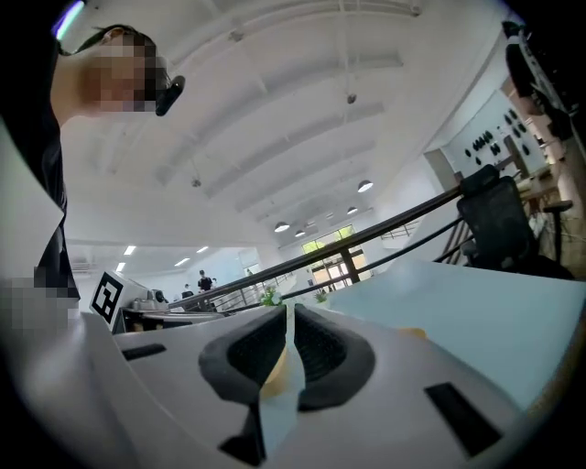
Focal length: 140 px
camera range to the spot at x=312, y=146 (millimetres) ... 3297
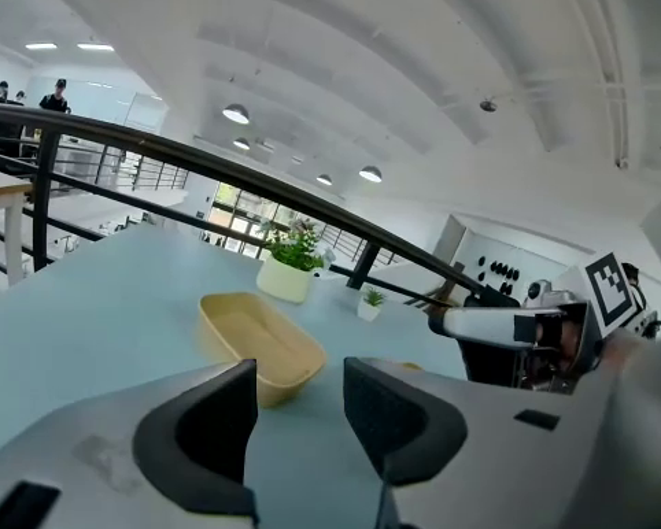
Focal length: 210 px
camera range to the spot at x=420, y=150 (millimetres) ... 4331
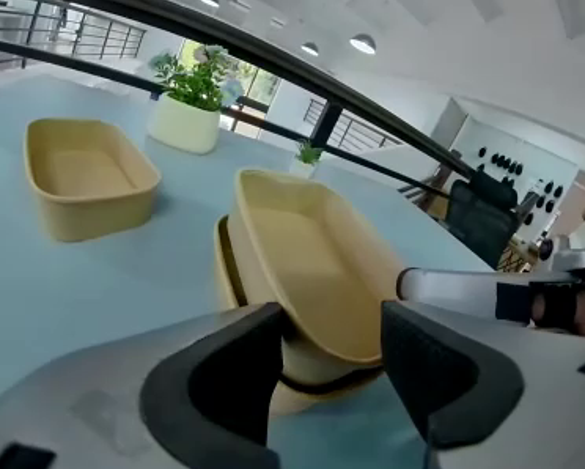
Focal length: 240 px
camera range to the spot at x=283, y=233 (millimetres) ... 195
